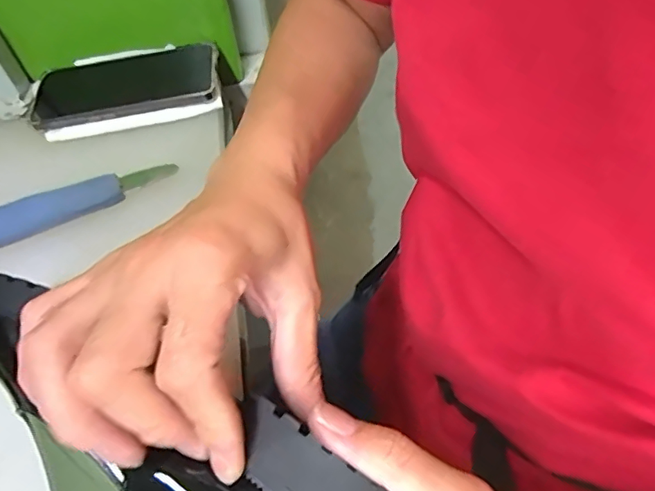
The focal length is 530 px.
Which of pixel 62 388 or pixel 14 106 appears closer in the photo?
pixel 62 388

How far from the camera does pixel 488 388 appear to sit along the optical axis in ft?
0.963

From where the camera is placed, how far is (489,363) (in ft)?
0.919

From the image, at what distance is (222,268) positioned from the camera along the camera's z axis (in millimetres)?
211

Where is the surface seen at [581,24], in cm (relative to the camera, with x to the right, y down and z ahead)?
(9.5, -8.2, 19.0)

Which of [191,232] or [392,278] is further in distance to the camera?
[392,278]

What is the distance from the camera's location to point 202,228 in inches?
8.77

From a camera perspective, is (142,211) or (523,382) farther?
(142,211)

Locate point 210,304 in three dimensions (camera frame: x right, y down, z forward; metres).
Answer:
(-0.045, 0.023, 0.206)

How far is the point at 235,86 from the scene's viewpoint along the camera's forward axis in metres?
0.542

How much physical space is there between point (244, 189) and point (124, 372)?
0.107m

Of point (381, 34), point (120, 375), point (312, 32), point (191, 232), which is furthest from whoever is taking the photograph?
point (381, 34)

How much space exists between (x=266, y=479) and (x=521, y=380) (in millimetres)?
137

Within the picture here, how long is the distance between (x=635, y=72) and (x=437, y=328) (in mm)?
174

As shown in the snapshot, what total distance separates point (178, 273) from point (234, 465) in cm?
8.0

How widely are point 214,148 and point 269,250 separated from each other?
236 millimetres

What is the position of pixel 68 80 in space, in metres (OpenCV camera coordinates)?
(-0.238, -0.152, 0.491)

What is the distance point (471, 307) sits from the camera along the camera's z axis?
295mm

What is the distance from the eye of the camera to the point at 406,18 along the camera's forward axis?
0.303m

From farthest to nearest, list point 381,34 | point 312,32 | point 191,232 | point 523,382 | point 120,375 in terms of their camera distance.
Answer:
1. point 381,34
2. point 312,32
3. point 523,382
4. point 191,232
5. point 120,375

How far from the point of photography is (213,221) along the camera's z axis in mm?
225

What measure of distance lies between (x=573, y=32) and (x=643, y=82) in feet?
0.115

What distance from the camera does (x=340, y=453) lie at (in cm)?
21.2
